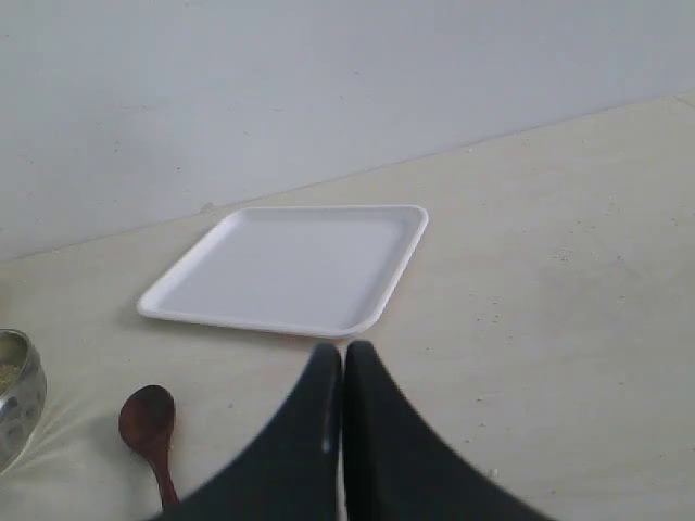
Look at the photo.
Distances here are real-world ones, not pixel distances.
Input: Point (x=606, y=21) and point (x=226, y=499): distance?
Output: 675 millimetres.
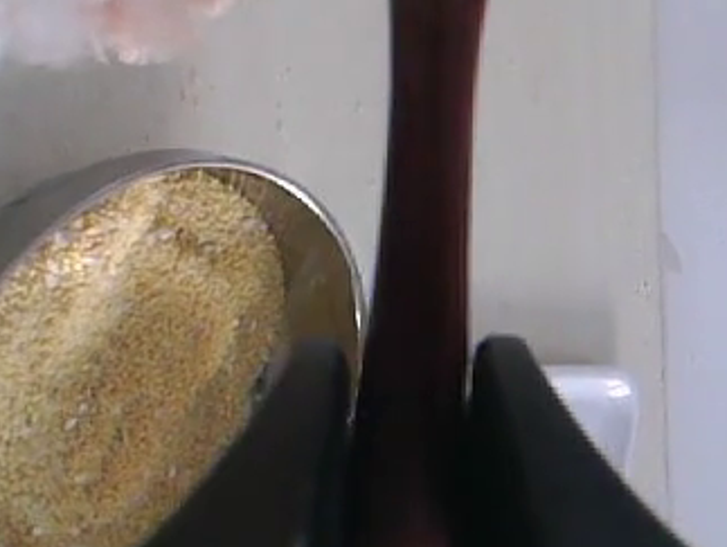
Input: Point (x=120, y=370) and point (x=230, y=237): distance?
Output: 48 millimetres.
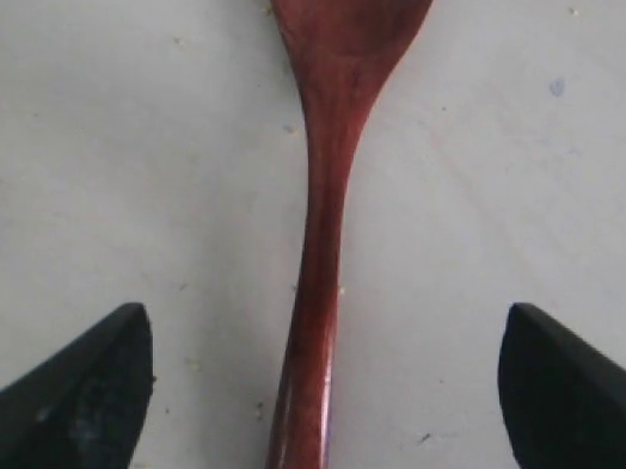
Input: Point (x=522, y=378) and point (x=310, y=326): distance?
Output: 52 millimetres.
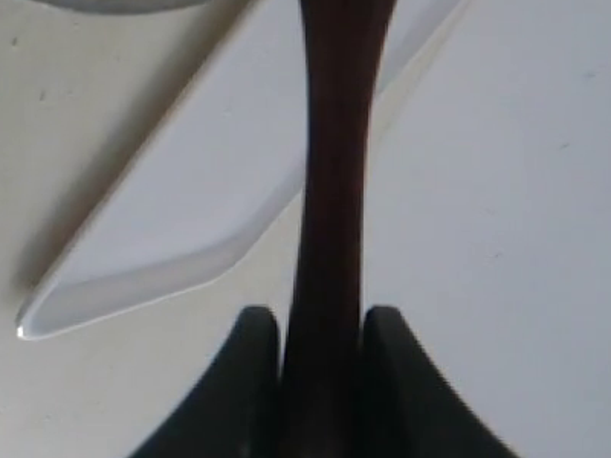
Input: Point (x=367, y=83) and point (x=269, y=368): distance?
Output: 42 millimetres.
